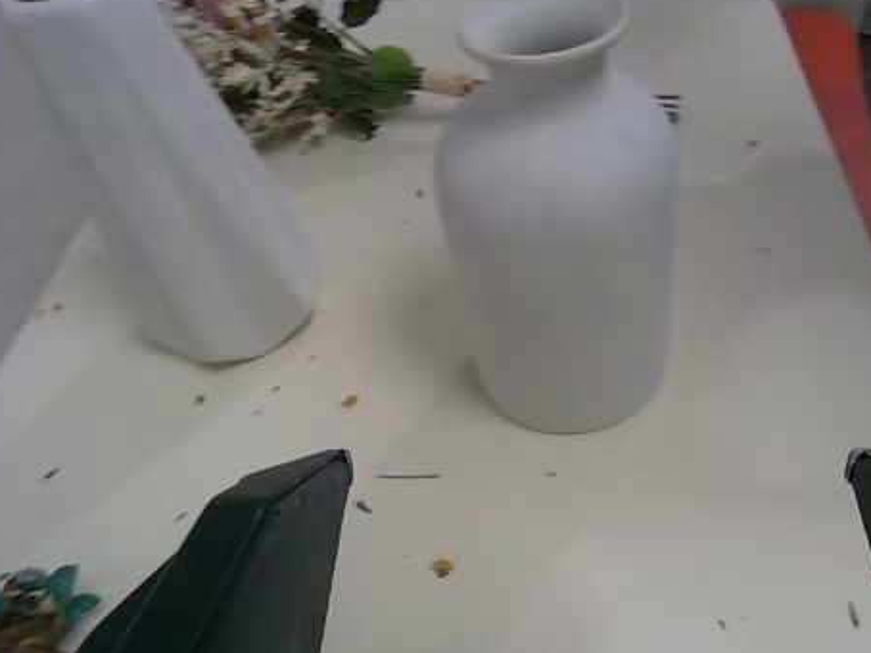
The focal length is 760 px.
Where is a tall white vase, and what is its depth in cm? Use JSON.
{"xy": [215, 267], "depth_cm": 29.4}
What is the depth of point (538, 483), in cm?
27.2
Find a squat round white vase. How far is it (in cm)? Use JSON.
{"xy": [557, 162], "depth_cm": 20.7}
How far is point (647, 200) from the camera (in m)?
0.219
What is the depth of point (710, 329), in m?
0.306
